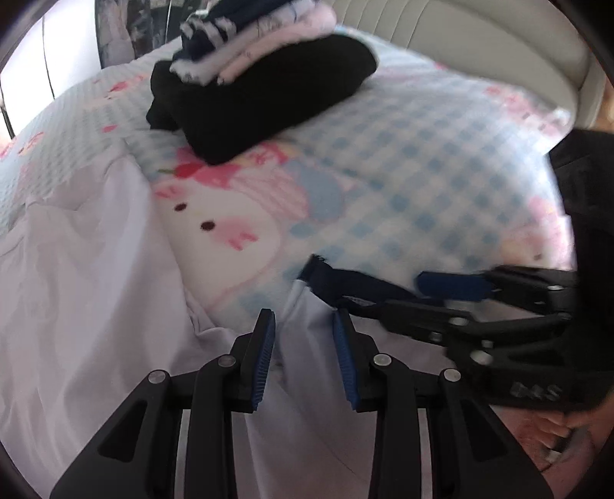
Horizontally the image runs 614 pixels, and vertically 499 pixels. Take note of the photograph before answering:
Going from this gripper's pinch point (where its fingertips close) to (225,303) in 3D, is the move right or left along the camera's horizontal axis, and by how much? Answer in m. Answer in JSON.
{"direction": "left", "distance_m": 0.044}

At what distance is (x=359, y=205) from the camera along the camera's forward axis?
0.610 feet

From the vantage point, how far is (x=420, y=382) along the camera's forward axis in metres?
0.07

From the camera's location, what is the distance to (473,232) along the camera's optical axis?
164 millimetres

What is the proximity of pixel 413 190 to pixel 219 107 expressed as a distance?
203 mm

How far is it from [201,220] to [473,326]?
18.4 cm

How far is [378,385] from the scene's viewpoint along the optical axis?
6.7cm

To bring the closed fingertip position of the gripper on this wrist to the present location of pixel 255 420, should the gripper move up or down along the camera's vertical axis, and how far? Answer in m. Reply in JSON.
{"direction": "down", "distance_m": 0.047}

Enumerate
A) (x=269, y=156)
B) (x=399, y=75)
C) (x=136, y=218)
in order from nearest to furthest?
(x=136, y=218) → (x=269, y=156) → (x=399, y=75)

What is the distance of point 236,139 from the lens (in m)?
0.22

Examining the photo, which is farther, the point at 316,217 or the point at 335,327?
the point at 316,217

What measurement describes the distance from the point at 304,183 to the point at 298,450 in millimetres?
193

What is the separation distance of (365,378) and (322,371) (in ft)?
0.14

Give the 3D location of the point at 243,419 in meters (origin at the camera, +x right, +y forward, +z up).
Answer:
(-0.028, 0.096, -0.082)

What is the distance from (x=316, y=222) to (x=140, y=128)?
0.31 metres

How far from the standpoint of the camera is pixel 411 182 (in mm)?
189

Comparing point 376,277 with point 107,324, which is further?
point 376,277

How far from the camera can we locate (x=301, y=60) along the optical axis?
20.1cm

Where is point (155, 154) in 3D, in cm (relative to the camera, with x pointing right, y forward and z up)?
(-16.3, 21.3, 11.4)

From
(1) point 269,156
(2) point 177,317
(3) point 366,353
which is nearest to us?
(3) point 366,353

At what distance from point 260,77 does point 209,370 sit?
0.26 m

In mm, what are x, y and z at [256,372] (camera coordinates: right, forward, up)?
(-15, 75, -41)

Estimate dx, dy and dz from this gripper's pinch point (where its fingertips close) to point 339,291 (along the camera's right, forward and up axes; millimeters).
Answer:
(23, 5, 13)

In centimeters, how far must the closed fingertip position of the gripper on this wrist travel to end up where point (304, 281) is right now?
2.2

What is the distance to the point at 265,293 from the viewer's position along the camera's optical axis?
14.1cm

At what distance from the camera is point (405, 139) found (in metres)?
0.20

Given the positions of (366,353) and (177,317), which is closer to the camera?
(366,353)
